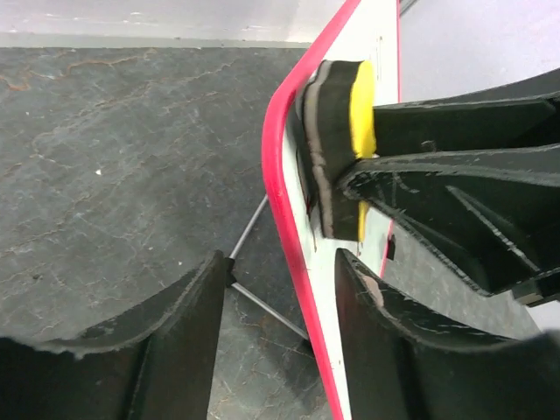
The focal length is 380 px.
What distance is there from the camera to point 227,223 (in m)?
0.351

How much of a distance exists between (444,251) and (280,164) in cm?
7.5

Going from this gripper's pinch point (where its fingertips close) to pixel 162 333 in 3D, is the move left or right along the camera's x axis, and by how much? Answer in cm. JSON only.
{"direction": "left", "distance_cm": 2.3}

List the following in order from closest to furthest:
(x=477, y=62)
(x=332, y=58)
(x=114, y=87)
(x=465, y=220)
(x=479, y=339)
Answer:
1. (x=479, y=339)
2. (x=465, y=220)
3. (x=332, y=58)
4. (x=114, y=87)
5. (x=477, y=62)

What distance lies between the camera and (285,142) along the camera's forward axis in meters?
0.132

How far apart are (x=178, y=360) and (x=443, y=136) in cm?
12.9

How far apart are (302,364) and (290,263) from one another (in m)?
0.206

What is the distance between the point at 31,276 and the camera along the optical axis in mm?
243

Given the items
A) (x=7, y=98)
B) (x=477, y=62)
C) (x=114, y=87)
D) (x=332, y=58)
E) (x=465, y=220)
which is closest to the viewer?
(x=465, y=220)

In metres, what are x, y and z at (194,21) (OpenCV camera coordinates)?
(-0.098, -0.217, 0.434)

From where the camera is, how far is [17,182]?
0.262 m

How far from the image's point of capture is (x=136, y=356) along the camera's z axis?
0.062m

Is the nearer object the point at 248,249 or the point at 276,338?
the point at 276,338

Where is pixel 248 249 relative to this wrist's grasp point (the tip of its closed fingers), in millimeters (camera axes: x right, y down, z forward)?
(-29, 18, 202)

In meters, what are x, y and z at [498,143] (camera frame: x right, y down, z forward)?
(0.088, -0.027, 0.152)

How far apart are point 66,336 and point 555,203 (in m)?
0.269

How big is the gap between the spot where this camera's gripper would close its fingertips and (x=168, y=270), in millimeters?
175

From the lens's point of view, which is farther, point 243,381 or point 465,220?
point 243,381

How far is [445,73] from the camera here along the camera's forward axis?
0.647 m

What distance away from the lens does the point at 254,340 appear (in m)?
0.314

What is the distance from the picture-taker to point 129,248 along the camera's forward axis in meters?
0.288

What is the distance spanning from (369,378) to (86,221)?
25.5 cm

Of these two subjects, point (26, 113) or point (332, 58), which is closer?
point (332, 58)

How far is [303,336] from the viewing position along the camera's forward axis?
34.4 cm

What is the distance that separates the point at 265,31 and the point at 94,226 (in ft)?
1.220

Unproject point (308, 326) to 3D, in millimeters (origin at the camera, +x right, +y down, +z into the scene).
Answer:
(14, 58, 187)

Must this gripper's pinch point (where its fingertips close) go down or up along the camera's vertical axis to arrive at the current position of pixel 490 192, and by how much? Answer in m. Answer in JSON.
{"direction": "up", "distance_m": 0.025}
